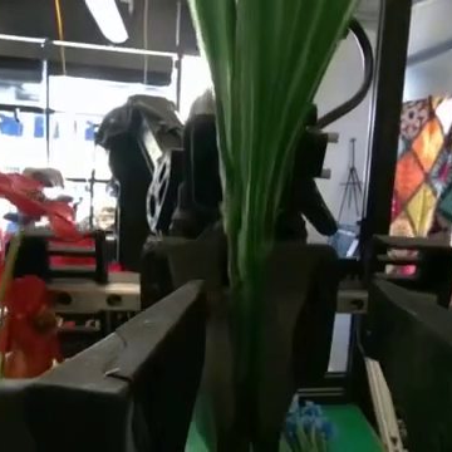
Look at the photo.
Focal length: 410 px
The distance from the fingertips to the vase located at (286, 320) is 1.6 centimetres.
